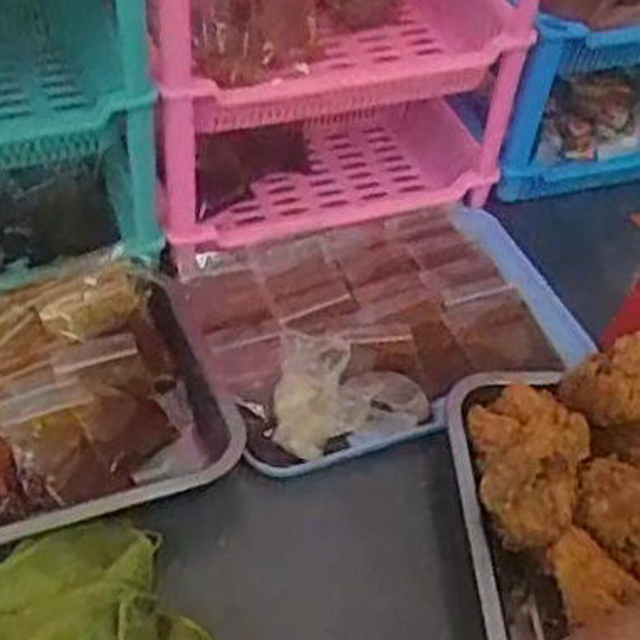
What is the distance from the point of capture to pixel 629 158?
36.97 inches

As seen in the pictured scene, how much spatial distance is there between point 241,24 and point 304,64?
0.191 ft

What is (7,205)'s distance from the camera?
32.89 inches

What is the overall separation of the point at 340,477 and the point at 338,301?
162 mm

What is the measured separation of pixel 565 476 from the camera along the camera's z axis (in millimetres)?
625

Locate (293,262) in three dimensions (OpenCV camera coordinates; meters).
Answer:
(-0.022, -0.046, 0.798)

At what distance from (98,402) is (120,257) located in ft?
0.416

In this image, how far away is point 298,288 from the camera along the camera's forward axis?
2.573 ft

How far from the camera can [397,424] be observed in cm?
72.0

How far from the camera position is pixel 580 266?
88.5cm

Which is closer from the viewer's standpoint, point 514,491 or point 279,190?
point 514,491

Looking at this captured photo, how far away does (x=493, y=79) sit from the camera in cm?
84.4

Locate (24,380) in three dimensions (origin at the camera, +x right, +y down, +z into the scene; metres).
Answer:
(-0.210, 0.043, 0.697)

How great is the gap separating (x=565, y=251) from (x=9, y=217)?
1.594 feet

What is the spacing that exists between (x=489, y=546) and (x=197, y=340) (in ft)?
0.868

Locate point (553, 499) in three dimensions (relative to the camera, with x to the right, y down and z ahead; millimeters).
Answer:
(148, 114, 616)

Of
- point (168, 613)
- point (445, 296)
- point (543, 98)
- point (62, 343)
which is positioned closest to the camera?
point (168, 613)

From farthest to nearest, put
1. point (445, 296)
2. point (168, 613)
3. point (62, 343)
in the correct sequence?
1. point (445, 296)
2. point (62, 343)
3. point (168, 613)

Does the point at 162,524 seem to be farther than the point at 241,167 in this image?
No

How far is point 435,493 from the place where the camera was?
0.691 metres

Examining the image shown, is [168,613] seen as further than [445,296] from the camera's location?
No

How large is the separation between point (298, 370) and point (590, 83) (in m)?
0.426

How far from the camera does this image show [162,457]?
2.288ft
